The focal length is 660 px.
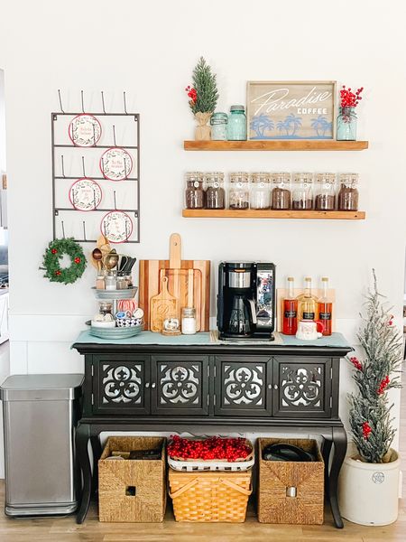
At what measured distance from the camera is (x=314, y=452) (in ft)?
11.2

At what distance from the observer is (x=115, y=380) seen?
3086 millimetres

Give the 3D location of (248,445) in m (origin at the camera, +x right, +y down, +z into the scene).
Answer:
(0.23, 0.88, 3.32)

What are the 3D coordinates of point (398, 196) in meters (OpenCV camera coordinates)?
(0.99, -0.38, 3.34)

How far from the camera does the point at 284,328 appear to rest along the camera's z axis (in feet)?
10.9

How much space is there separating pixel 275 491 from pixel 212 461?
33 centimetres

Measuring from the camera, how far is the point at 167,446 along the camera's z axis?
339cm

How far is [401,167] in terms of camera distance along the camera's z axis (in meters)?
3.32

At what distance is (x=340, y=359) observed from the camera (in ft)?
10.7

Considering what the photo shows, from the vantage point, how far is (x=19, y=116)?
3381 millimetres

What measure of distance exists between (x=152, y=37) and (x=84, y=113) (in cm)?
51

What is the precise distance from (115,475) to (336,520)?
1067mm

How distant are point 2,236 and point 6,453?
342cm

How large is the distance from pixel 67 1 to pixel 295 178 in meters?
1.46

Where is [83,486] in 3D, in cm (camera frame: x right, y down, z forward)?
(-58, 104, 319)

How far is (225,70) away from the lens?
3314mm

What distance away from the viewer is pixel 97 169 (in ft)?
11.1

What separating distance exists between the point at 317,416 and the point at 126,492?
98cm
